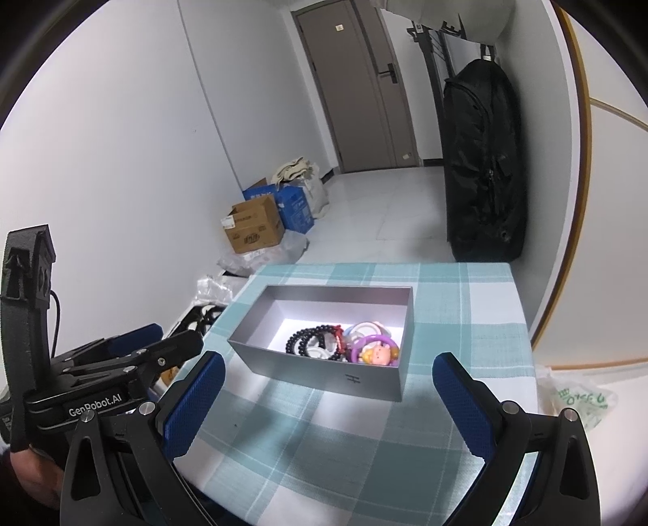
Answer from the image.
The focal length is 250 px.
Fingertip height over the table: 123 mm
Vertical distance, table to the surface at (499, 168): 113 mm
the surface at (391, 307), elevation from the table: 32 mm
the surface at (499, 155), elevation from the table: 136 mm
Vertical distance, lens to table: 227 mm
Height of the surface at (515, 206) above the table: 41 mm
